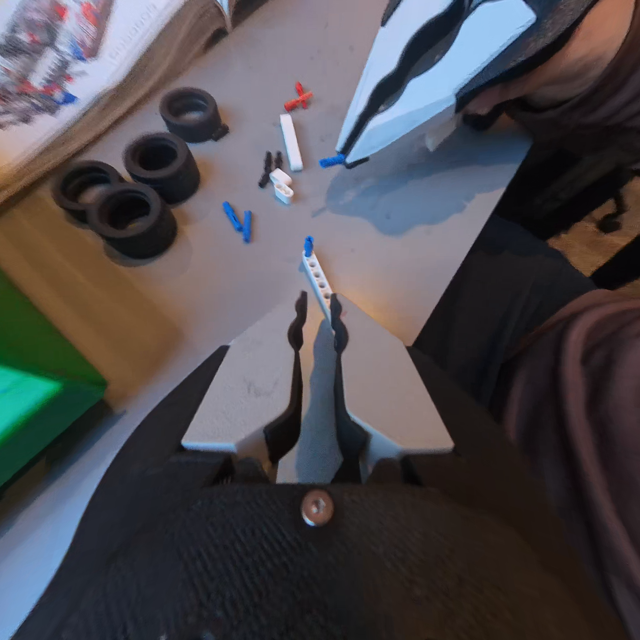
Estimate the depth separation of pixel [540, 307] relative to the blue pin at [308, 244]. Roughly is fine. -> 10 centimetres
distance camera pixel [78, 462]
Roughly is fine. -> 14 centimetres
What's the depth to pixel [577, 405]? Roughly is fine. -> 17 centimetres
